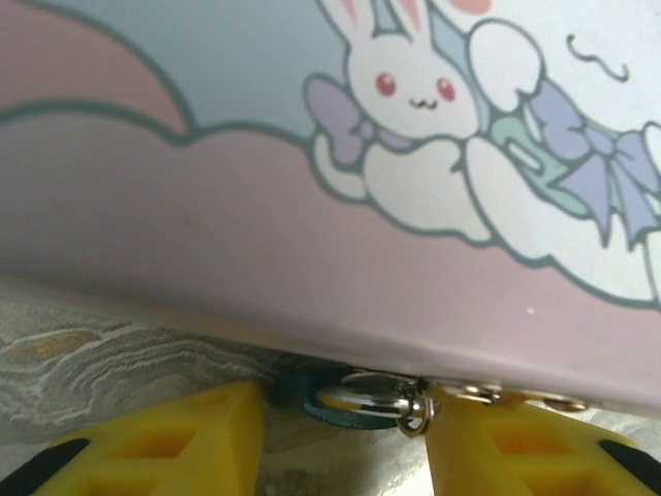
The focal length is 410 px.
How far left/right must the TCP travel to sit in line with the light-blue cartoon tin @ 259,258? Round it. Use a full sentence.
The TCP must translate sideways to align with the light-blue cartoon tin @ 259,258, by 1 centimeter to the left.
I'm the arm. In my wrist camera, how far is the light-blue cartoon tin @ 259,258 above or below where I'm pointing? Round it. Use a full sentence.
The vertical component of the light-blue cartoon tin @ 259,258's offset from the gripper axis, in the wrist image, is 5 centimeters up.
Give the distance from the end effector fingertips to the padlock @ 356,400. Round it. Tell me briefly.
The padlock @ 356,400 sits 1 centimeter from the gripper's fingertips.
